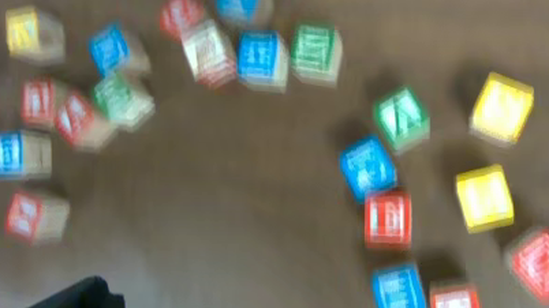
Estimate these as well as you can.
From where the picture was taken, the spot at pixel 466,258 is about 30 centimetres away.
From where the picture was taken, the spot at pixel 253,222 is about 36 centimetres away.
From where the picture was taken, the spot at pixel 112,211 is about 40 centimetres away.
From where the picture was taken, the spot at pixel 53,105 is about 39 centimetres away.
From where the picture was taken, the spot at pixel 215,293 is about 36 centimetres away.
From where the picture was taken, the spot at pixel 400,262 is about 32 centimetres away.
